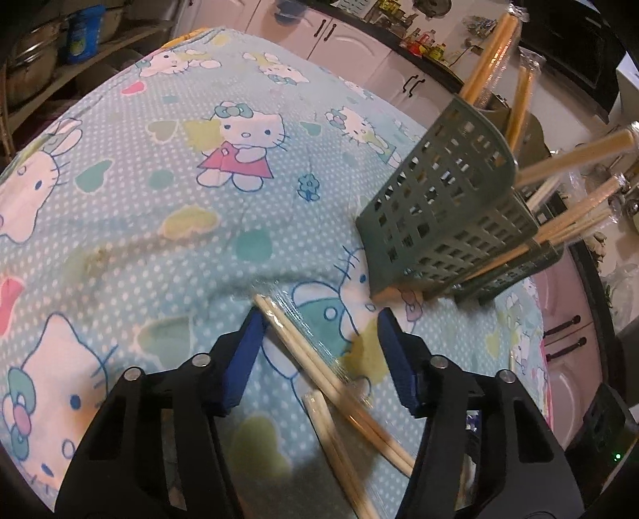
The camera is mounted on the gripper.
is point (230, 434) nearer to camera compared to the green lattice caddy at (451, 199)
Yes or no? yes
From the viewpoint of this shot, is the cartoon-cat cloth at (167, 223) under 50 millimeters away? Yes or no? no
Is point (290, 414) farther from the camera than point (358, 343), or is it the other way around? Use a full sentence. Of point (290, 414) and point (358, 343), the one sitting further away is point (358, 343).
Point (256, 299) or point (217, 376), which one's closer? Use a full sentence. Comparing point (217, 376) and point (256, 299), the smaller distance from the camera belongs to point (217, 376).
